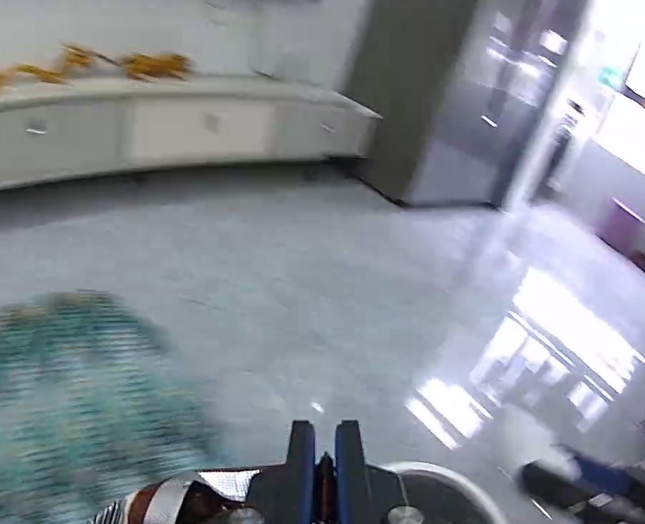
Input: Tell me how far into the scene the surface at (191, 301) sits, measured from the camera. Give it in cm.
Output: 110.9 centimetres
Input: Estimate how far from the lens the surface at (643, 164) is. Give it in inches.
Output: 116.8 inches
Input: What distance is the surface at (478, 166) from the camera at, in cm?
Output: 226.4 centimetres
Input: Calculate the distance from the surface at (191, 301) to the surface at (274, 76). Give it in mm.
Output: 1229 millimetres
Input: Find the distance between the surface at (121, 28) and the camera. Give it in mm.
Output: 1312 millimetres
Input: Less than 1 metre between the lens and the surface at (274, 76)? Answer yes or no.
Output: no
